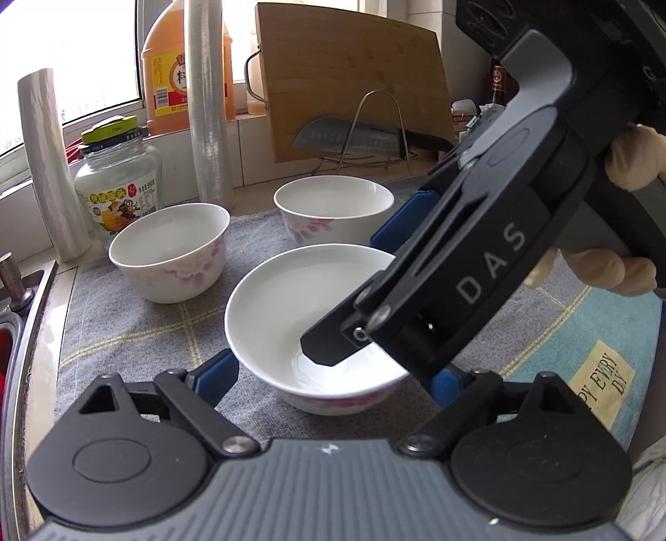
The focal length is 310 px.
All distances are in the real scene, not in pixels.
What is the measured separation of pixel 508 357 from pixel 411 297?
0.180 metres

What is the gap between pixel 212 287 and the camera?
25.3cm

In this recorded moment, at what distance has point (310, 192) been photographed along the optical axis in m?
0.322

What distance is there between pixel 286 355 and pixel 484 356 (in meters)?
0.138

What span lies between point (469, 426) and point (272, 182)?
0.467 meters

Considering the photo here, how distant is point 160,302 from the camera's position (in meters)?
0.220

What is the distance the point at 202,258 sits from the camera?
0.693 feet

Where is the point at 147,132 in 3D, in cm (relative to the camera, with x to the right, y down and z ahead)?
(-26.7, -21.6, 36.1)

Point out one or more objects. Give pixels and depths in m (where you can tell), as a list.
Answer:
- bowl [287,308]: 0.185 m
- wire rack [354,137]

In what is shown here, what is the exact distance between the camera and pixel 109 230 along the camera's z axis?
11.38 inches

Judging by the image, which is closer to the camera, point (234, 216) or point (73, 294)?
point (73, 294)

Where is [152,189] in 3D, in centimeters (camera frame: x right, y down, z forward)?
(-20.4, -10.3, 30.4)

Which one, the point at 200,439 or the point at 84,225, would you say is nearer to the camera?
the point at 200,439

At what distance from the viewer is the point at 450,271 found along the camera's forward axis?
0.064m

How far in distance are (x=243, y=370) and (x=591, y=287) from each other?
14.35 inches

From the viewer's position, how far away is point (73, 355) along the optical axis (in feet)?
0.587

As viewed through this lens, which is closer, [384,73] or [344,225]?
[344,225]

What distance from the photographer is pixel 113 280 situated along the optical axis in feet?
0.850
